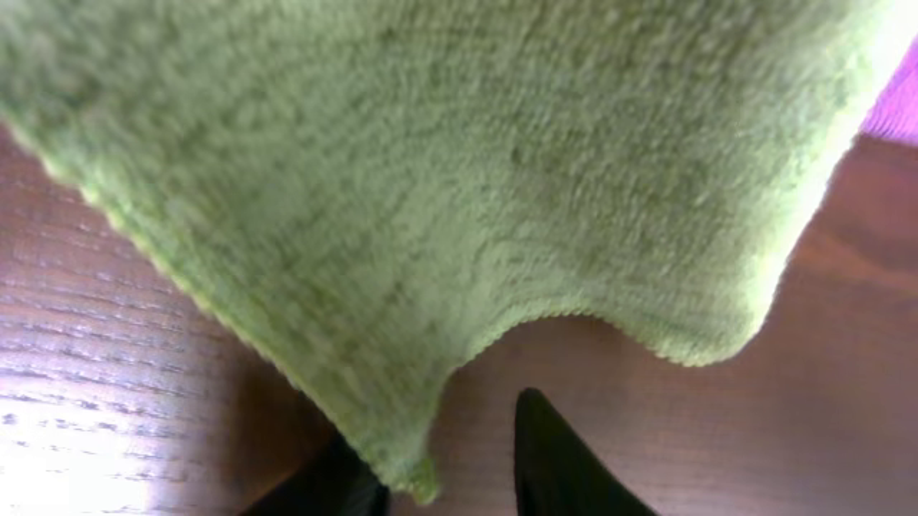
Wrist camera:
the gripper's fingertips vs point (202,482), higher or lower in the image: higher
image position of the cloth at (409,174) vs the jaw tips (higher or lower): higher
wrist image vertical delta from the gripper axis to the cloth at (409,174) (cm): up: 5.0
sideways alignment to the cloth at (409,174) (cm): left: 0.8
